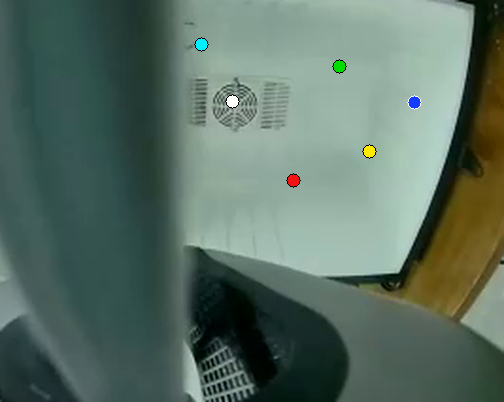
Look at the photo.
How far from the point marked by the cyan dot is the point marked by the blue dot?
It's about 0.347 metres.
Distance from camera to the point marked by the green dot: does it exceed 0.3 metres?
yep
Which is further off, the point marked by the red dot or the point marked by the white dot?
It's the point marked by the red dot.
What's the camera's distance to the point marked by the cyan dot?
The camera is 0.423 metres from the point marked by the cyan dot.
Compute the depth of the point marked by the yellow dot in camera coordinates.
The depth is 0.540 metres.
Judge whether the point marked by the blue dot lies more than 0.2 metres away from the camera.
yep
